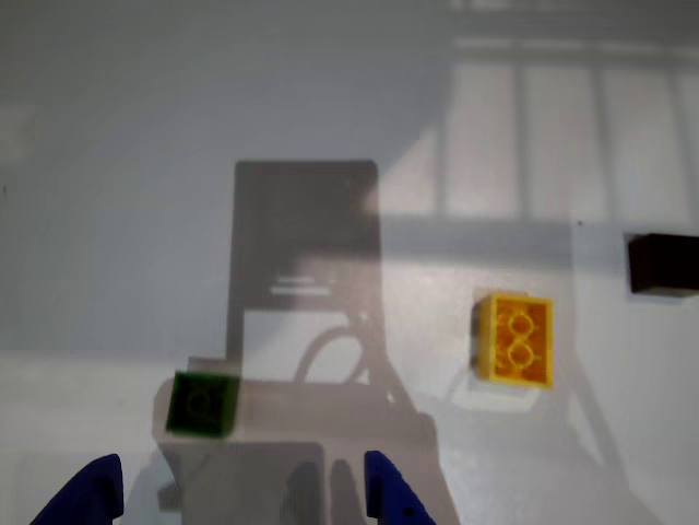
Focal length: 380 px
Does a 33 mm opening suffice to grasp the green lego at pixel (200, 403) across its width?
yes

Camera-to-green lego at pixel (200, 403) range? In mm, please.
115 mm

